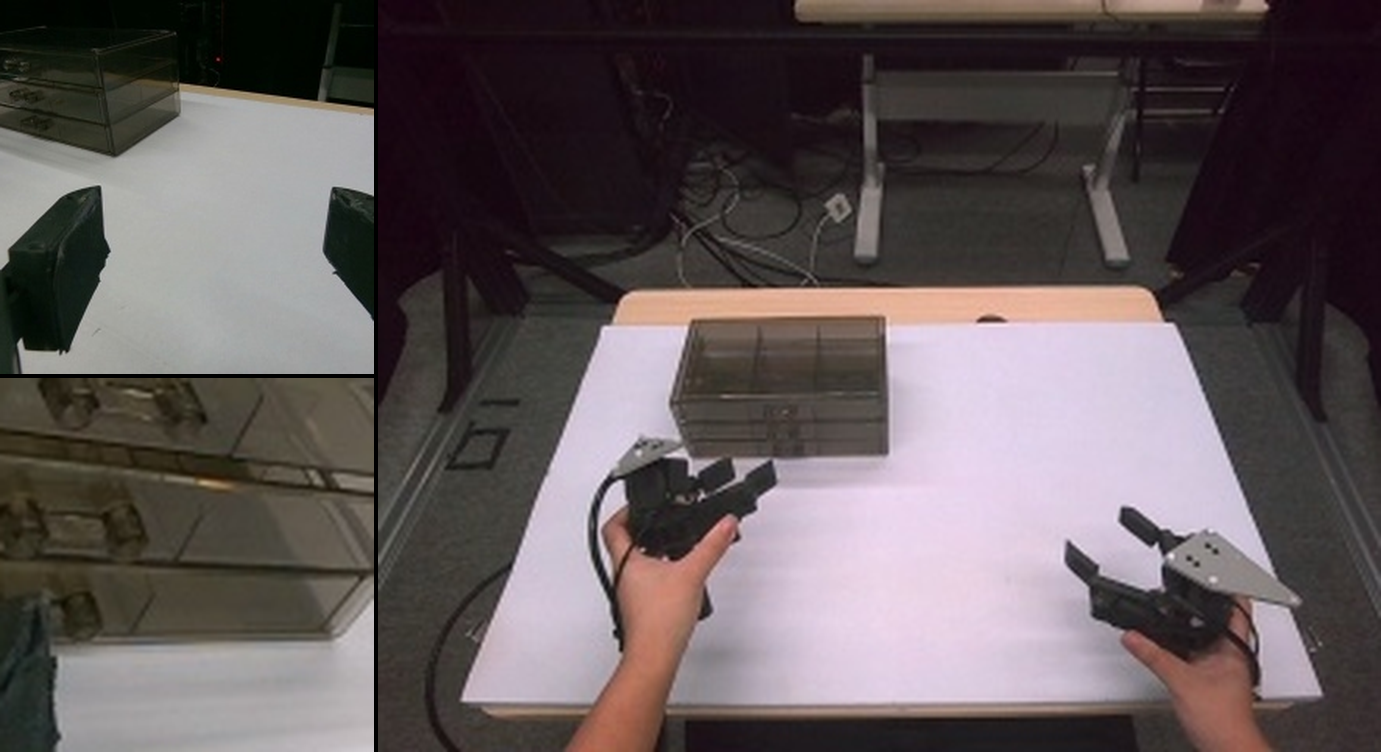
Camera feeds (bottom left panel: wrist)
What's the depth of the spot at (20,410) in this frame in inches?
6.8
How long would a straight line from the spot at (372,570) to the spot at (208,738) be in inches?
2.9
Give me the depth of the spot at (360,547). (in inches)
9.7
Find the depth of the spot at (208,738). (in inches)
9.2
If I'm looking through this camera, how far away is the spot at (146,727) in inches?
9.0
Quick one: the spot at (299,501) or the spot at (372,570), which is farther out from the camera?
spot at (372,570)
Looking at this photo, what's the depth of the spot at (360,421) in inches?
8.3
